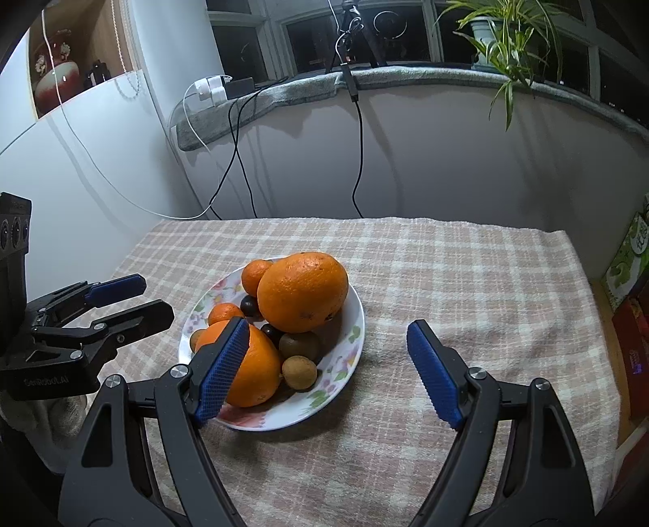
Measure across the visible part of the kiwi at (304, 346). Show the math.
True size: about 3.6 cm
Opposite edges: (278, 343), (321, 348)
Size in pixels = sqrt((321 - 278)^2 + (348 - 343)^2) = 43 px
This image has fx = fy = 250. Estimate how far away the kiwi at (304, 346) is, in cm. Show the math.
Depth = focal length * true size / size in pixels = 250 * 3.6 / 43 = 20.9 cm
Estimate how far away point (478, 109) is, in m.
0.298
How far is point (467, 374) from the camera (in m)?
0.070
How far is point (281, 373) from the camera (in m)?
0.170
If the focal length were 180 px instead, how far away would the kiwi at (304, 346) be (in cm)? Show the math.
Depth = focal length * true size / size in pixels = 180 * 3.6 / 43 = 15.1 cm
